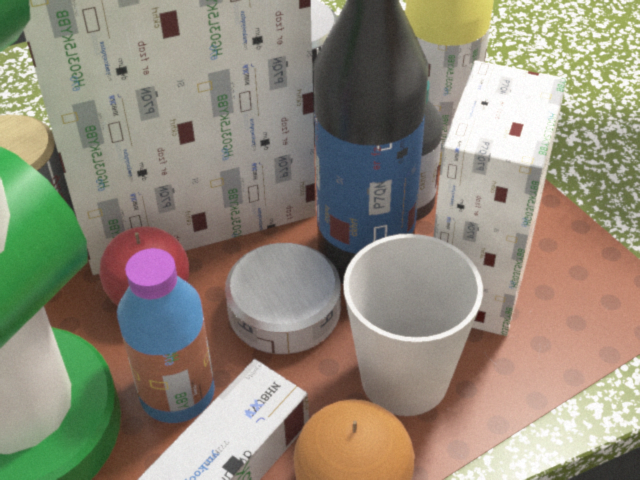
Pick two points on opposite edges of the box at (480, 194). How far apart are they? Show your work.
Real span ≈ 6.6 cm
Endpoints: (439, 186), (538, 207)
Span in pixels = √((538 − 439)² + (207 − 186)²) = 101 px
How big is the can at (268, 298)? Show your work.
Real span ≈ 8.2 cm
Endpoints: (226, 298), (339, 298)
Span in pixels = 339 − 226 = 113 px
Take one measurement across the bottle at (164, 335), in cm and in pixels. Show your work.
Real span ≈ 5.1 cm
Endpoints: (125, 345), (204, 325)
Span in pixels = √((204 − 125)² + (345 − 325)²) = 81 px
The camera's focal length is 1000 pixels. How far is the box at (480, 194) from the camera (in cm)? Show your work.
Distance from the camera = focal length × real span / span in pixels = 1000 × 6.6 / 101 = 65.3 cm
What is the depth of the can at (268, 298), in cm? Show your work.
Distance from the camera = focal length × real span / span in pixels = 1000 × 8.2 / 113 = 72.6 cm
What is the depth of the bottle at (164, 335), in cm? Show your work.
Distance from the camera = focal length × real span / span in pixels = 1000 × 5.1 / 81 = 63.0 cm
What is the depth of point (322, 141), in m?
0.687
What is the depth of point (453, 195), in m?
0.656
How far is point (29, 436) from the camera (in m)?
0.639
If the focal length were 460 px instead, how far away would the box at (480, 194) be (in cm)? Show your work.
Distance from the camera = focal length × real span / span in pixels = 460 × 6.6 / 101 = 30.1 cm
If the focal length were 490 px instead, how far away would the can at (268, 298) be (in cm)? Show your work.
Distance from the camera = focal length × real span / span in pixels = 490 × 8.2 / 113 = 35.6 cm
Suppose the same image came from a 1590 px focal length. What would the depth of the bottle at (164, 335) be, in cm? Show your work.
Distance from the camera = focal length × real span / span in pixels = 1590 × 5.1 / 81 = 100.1 cm
